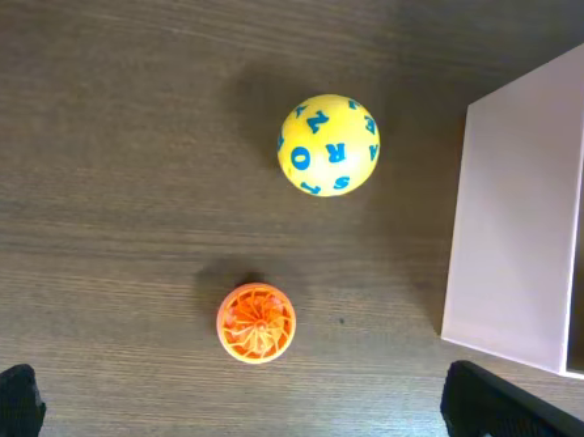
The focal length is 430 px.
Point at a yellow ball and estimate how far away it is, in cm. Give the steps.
Position in the image: (328, 144)
Endpoints: (278, 145), (379, 145)
Span in the image = 379 − 278 = 101 px
Real span ≈ 6.2 cm
Depth = focal length × real span ÷ span in the image = 430 × 6.2 ÷ 101 = 26.4 cm
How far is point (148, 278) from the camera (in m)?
0.29
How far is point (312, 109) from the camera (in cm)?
25.9
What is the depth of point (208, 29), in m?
0.31
